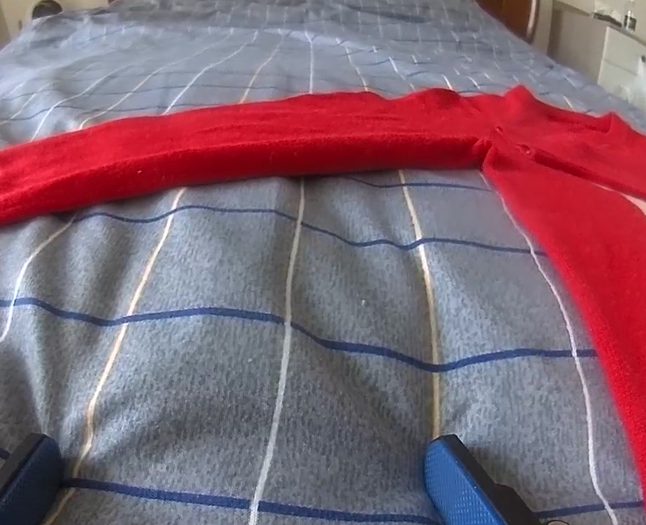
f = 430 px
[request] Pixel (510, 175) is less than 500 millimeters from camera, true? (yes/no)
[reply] yes
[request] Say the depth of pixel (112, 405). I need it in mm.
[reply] ~88 millimeters
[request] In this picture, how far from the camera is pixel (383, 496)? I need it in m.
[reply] ~0.077 meters
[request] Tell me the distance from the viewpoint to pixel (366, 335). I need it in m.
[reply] ~0.112 meters
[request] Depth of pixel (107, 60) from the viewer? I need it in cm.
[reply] ~43.6 centimeters
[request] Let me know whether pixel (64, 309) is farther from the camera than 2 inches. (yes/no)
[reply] yes
